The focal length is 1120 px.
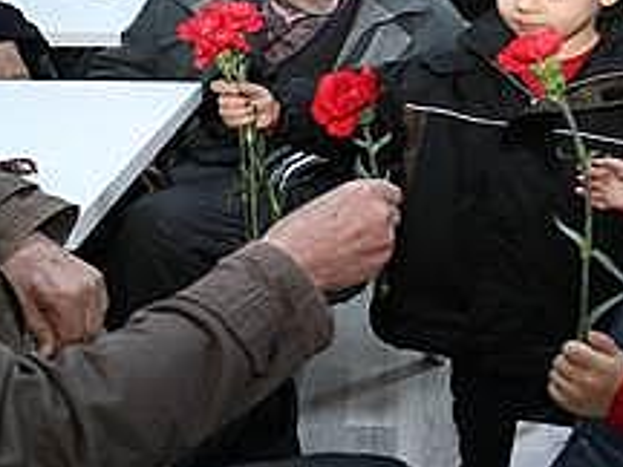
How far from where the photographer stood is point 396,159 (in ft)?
7.26

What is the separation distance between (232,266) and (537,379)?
1.00 m

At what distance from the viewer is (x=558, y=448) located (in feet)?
5.43

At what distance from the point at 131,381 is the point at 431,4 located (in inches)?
67.7

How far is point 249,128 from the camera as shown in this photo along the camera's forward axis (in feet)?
6.09

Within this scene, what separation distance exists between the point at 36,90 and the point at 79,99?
0.15 metres

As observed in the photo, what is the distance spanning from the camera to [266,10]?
2.66 m

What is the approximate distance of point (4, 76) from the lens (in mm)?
3559

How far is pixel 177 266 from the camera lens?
244 cm

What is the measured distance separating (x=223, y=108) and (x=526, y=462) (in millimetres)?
774

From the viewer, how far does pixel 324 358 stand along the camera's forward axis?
3.00 m

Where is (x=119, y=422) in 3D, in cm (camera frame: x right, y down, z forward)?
(-18, 18, 108)

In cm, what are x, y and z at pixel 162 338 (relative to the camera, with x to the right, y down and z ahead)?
(-15, 10, 113)

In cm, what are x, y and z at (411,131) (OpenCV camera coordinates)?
(18, -19, 204)

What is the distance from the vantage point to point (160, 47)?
9.10ft

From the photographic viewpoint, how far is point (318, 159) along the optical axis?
2.43 metres

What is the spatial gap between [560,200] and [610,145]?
12cm

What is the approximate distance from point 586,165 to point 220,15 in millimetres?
601
